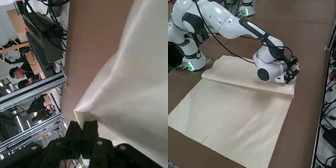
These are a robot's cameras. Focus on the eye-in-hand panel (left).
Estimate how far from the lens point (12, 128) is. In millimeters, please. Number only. 6178
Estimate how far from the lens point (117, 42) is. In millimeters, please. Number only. 181
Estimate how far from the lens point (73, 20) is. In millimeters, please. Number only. 280
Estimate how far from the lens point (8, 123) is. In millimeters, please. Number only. 6304
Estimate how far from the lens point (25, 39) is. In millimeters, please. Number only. 1051
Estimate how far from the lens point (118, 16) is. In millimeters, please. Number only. 160
